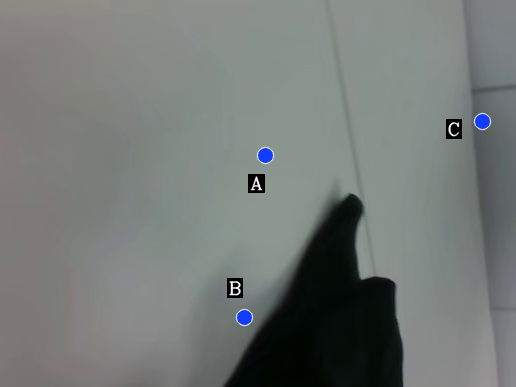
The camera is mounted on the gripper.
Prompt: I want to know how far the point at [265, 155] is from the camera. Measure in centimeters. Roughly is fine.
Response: About 27 cm

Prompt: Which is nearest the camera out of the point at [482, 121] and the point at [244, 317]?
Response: The point at [244, 317]

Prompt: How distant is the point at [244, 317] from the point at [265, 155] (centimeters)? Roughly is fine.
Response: About 7 cm

